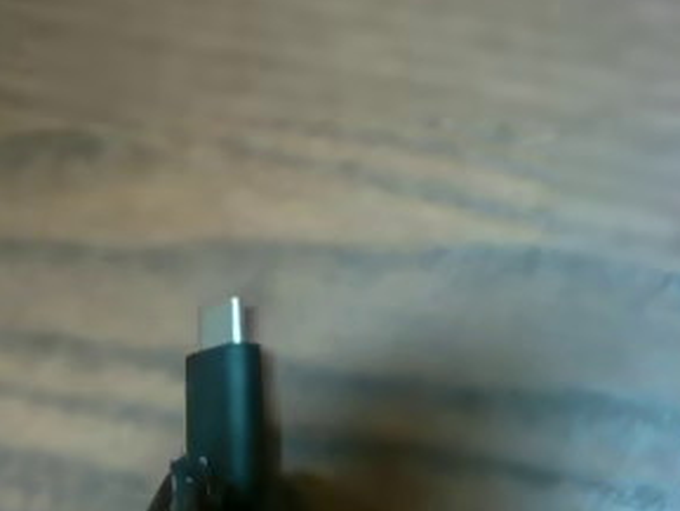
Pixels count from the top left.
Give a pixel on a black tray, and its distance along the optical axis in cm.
I don't see a black tray.

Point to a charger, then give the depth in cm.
x=229, y=403, 10.1 centimeters

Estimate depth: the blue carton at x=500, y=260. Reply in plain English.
There isn't a blue carton in this view.

